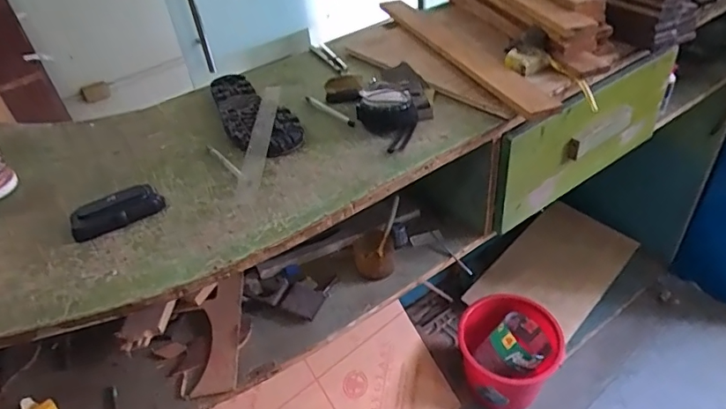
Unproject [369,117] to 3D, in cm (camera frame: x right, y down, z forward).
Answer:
(1.0, -12.6, 72.3)

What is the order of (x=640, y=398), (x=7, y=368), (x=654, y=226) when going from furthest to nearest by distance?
1. (x=654, y=226)
2. (x=640, y=398)
3. (x=7, y=368)

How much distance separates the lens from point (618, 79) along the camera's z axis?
0.84 m

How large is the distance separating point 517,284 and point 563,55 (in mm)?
1053

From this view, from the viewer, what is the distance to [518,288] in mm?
1684

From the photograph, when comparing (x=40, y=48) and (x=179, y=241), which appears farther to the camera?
(x=40, y=48)

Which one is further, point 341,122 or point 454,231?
point 454,231

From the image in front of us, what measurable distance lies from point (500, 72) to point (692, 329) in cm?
130.9

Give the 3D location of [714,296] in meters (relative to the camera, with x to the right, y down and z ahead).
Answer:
(1.189, 0.311, 1.679)

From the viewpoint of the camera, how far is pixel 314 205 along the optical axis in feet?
2.02

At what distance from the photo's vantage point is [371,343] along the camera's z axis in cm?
131.0

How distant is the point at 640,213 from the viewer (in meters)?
1.68

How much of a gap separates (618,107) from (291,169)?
58.0 cm

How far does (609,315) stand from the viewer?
1.64 m

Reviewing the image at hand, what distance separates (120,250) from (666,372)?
1.57 meters

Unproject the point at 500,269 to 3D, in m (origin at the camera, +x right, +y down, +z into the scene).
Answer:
(0.475, 0.225, 1.724)

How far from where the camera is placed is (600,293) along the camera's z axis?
1685 millimetres

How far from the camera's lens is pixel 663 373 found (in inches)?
58.70

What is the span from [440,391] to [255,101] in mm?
955

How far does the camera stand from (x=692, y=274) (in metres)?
1.70

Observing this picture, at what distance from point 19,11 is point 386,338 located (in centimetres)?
217.1

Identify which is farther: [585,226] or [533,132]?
[585,226]

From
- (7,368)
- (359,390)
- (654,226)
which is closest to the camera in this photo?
(7,368)
